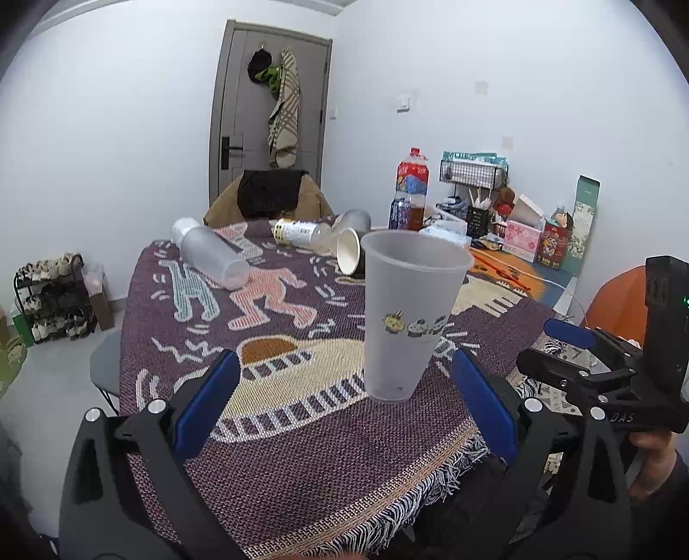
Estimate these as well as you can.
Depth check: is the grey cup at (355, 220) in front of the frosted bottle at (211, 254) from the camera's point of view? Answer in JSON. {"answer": false}
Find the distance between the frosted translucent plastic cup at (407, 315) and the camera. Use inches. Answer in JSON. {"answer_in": 7.2}
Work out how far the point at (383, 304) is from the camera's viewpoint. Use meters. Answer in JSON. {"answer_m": 0.189}
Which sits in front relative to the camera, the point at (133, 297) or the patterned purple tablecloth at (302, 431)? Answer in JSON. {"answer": "patterned purple tablecloth at (302, 431)"}
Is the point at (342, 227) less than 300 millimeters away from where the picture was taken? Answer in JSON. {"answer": false}
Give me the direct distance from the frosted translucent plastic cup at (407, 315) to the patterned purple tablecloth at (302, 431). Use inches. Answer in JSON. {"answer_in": 5.4}
